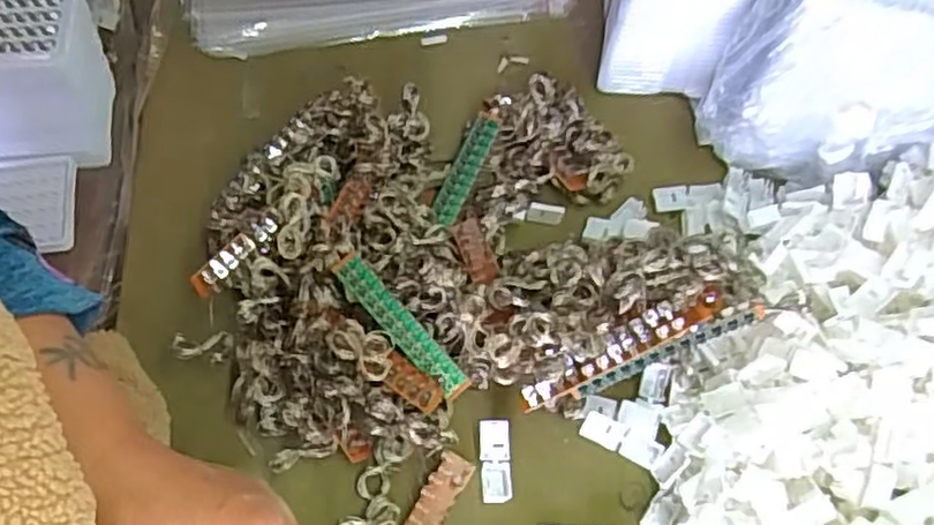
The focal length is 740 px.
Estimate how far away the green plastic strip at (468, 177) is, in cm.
59.5
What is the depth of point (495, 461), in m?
0.506
